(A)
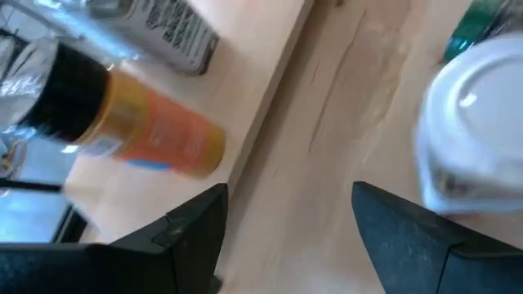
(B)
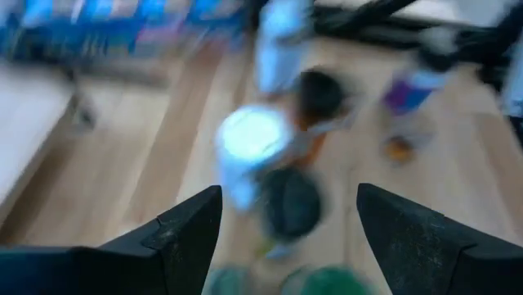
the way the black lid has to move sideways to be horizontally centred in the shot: left.
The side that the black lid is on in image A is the left.
